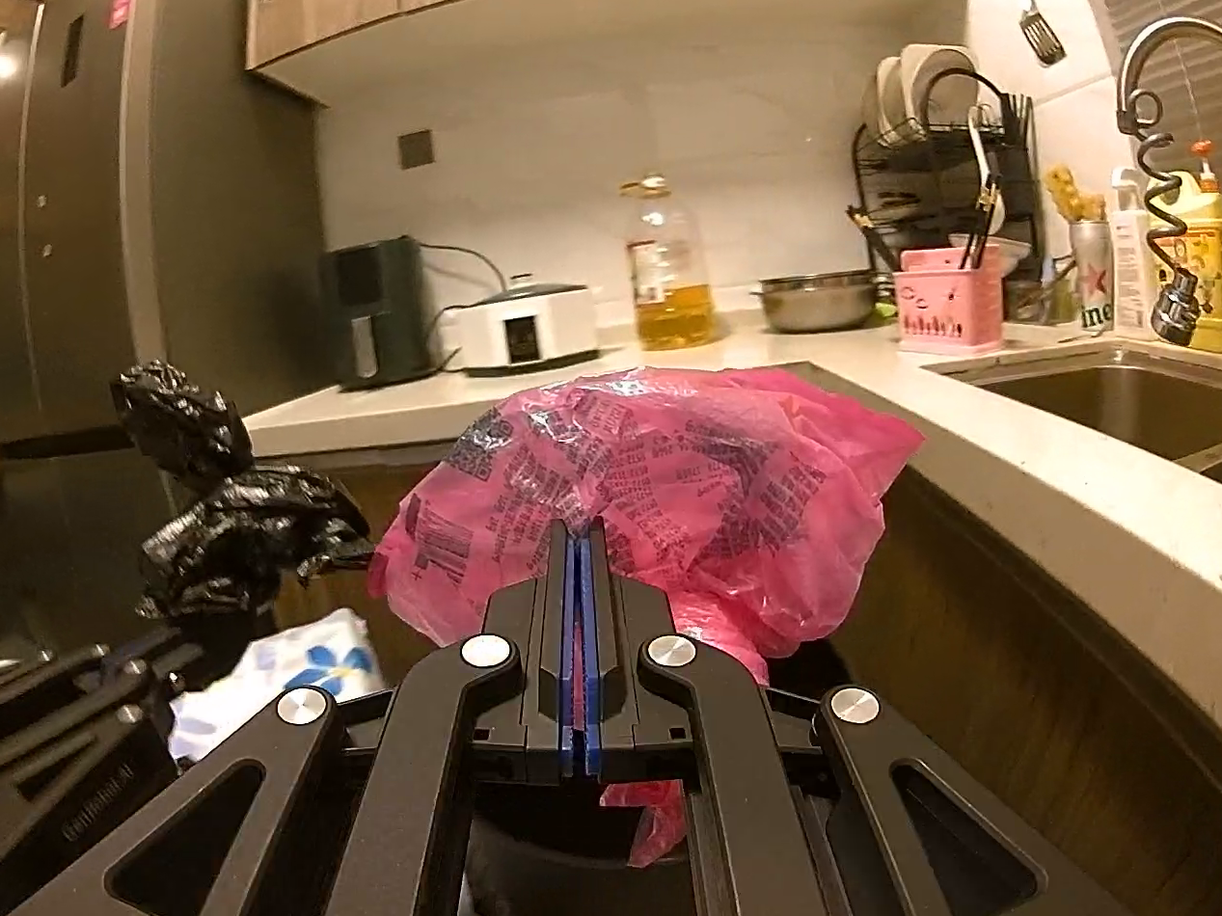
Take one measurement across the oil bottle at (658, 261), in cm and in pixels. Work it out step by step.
Actual span ≈ 15.0 cm
Edges: (629, 265), (704, 256)
Span in pixels = √((704 − 629)² + (265 − 256)²) = 76 px
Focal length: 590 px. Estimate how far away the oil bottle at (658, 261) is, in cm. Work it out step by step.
Depth = focal length × actual span ÷ span in pixels = 590 × 15.0 ÷ 76 = 116.4 cm
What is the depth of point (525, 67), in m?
1.264
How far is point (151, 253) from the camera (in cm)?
77.1
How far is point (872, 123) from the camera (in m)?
1.013
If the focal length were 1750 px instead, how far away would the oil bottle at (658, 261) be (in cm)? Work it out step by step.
Depth = focal length × actual span ÷ span in pixels = 1750 × 15.0 ÷ 76 = 345.4 cm
